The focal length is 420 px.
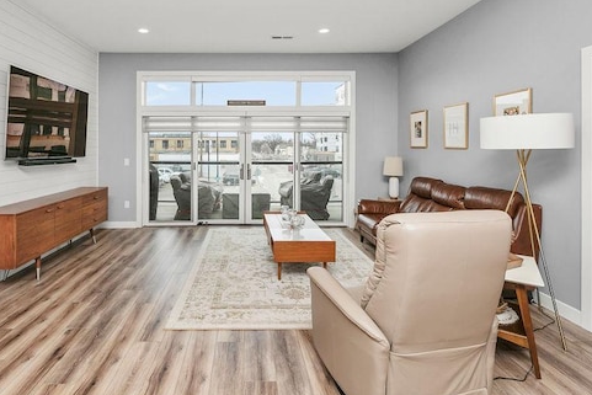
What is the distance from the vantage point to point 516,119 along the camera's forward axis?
294 cm

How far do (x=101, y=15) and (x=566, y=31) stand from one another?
4.75m

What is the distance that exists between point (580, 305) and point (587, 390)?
1.16 meters

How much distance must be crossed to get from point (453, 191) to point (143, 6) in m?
4.11

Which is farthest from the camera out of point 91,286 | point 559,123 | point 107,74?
point 107,74

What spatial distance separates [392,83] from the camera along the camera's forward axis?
719cm

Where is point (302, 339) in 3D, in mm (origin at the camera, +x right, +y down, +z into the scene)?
(36, 986, 2924)

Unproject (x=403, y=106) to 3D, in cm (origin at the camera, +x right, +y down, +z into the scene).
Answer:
(172, -148, 699)

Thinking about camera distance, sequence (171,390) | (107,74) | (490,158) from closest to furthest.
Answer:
(171,390)
(490,158)
(107,74)

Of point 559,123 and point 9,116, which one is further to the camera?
point 9,116

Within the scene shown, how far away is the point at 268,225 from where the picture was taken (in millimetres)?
4912

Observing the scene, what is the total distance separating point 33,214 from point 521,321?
416 centimetres

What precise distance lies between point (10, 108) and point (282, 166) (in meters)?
4.28

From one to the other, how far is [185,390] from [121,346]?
0.74 m

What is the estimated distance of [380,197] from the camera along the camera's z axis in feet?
23.7

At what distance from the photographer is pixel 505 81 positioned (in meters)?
4.28

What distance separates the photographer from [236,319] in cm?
320

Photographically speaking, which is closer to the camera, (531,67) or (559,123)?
(559,123)

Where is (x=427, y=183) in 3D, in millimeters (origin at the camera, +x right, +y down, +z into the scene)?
(1715, -177, 5672)

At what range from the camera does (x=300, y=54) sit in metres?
7.01

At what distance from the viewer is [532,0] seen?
3.87 m

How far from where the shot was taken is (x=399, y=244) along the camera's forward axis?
1.73 m

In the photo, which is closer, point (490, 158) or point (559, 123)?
point (559, 123)
